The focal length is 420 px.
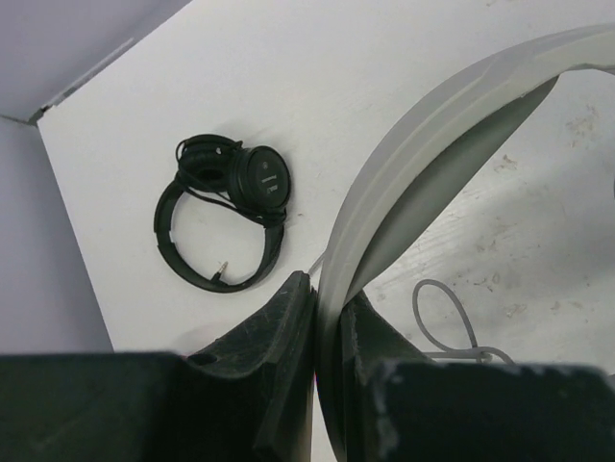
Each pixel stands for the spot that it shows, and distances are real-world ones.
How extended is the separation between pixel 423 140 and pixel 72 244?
62.1 centimetres

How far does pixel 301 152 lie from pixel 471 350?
0.27 meters

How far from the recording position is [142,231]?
0.54 m

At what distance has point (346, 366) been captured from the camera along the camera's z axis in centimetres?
7.4

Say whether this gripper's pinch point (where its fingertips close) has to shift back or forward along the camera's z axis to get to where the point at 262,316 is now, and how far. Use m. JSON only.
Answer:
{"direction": "back", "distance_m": 0.046}

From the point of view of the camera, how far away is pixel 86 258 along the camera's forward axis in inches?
22.59

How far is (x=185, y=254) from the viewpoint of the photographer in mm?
508

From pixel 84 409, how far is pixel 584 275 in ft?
1.32

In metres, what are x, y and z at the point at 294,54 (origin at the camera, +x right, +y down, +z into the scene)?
(-0.013, -0.193, 0.460)

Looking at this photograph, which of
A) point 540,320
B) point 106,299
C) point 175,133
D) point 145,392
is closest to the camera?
point 145,392

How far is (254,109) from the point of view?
0.48m

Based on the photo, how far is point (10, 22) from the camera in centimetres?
47.7

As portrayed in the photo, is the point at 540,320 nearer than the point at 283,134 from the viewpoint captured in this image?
Yes

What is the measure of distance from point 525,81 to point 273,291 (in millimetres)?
390

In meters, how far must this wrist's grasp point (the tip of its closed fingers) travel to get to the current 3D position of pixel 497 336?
0.29

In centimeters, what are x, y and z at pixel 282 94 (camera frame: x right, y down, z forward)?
(-2.6, -15.0, 46.4)

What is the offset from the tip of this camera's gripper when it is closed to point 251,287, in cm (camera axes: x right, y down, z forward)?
(-6.9, 4.4, 32.3)

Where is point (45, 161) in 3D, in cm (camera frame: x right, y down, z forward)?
(-38.2, -10.2, 63.9)

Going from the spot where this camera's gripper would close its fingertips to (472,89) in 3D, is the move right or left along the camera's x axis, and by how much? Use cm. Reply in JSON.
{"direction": "right", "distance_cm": 3.3}

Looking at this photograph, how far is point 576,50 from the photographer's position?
0.10 m

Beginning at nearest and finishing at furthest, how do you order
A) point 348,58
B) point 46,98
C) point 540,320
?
point 540,320 < point 348,58 < point 46,98

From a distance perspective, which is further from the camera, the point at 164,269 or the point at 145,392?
the point at 164,269

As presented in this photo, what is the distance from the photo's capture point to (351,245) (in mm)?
106

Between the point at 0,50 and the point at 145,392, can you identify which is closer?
the point at 145,392

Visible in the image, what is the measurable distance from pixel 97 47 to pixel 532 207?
55.1 centimetres

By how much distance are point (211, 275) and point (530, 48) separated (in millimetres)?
437

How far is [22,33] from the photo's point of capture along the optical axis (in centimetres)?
49.5
